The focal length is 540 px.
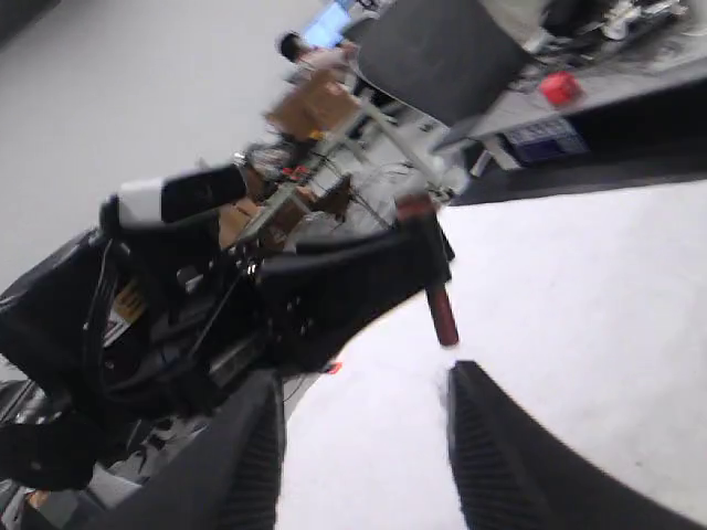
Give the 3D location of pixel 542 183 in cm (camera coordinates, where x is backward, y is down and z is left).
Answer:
(-76.9, -8.2, -26.2)

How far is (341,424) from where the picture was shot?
0.671 meters

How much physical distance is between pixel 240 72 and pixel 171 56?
424 millimetres

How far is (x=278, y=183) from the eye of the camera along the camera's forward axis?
2351 millimetres

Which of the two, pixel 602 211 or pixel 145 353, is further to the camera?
pixel 602 211

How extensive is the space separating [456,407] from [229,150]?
142.55 inches

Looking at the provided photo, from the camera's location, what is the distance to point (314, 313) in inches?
9.29

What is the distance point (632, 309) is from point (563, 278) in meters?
0.099

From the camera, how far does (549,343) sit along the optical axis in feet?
1.697

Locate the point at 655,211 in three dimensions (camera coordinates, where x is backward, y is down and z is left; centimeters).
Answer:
(-54.2, -3.0, -29.5)

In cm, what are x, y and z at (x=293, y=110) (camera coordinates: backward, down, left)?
(-237.7, -57.3, 28.2)

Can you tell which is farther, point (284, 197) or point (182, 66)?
point (182, 66)

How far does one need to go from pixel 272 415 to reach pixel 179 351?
15.4 cm

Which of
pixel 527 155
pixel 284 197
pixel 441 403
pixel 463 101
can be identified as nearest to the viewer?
pixel 441 403

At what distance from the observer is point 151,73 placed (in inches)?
133.85

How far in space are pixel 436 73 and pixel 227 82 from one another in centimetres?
236.6

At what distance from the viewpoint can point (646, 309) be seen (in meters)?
0.464

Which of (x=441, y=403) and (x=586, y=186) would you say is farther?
(x=586, y=186)

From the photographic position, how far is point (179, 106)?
11.349 feet

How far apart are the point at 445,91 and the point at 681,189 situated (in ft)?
3.383

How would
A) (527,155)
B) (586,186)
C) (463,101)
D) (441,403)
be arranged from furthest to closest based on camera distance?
(463,101) > (527,155) > (586,186) > (441,403)

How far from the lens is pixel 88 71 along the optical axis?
3.297m

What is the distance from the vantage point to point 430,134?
11.077 ft
